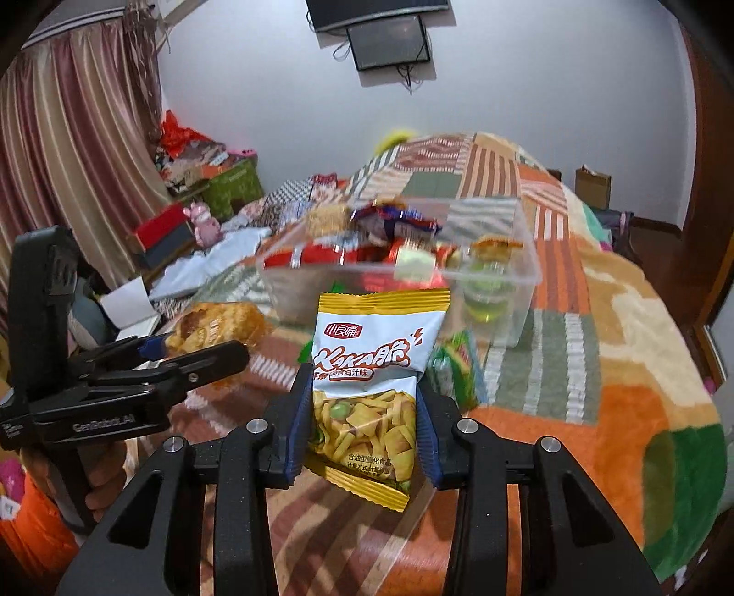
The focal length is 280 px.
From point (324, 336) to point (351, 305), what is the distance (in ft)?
0.060

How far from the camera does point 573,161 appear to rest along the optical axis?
3.749 feet

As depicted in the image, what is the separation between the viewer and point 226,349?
5.60 inches

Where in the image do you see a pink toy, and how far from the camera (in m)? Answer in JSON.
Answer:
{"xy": [202, 220], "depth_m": 1.008}

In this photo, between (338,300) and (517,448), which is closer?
(517,448)

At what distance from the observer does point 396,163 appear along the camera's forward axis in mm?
605

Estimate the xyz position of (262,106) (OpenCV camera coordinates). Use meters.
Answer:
(-0.619, -1.271, 1.415)

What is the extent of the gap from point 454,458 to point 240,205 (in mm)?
1478

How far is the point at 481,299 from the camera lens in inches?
7.96

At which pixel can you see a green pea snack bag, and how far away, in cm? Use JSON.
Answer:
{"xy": [459, 367], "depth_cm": 16.9}

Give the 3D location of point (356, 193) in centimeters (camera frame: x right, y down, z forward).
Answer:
(-0.4, -23.3, 56.5)

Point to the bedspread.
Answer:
(620, 367)

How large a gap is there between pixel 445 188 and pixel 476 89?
3.838 feet

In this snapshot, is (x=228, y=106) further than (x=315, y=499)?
Yes

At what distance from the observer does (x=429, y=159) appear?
0.581 meters

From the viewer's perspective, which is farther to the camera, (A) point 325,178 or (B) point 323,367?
(A) point 325,178

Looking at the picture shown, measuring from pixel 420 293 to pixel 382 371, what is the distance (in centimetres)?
3.6

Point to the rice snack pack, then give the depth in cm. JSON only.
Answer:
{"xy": [220, 321], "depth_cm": 16.1}

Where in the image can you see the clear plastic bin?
(514, 275)

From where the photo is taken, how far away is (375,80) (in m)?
1.199

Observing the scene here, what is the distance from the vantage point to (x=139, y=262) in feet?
3.220

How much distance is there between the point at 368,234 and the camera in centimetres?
28.7
